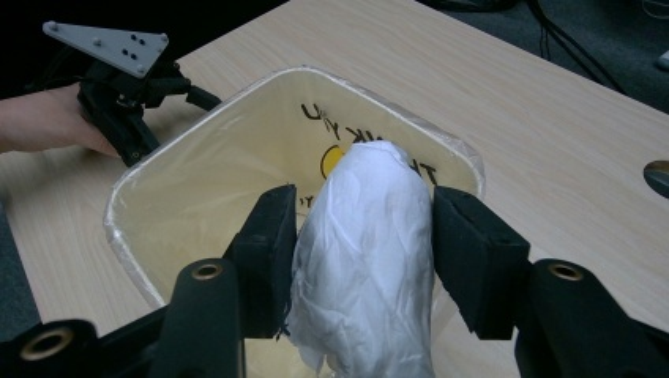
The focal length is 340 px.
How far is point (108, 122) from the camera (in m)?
0.32
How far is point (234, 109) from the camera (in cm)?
22.1
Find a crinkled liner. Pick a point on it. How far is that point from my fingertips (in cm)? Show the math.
Where the fingertips would meet: at (361, 208), depth: about 11.2 cm
Crinkled liner: at (265, 144), depth: about 25.9 cm
Forward = object depth - fingertip depth = 25.9 - 11.2 = 14.7 cm
Right of the fingertips: about -6.0 cm
Down from the fingertips: about -4.0 cm
Total distance = sqrt(forward^2 + right^2 + down^2) = sqrt(14.7^2 + (-6.0)^2 + (-4.0)^2) = 16.4 cm
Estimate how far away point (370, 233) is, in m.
0.09
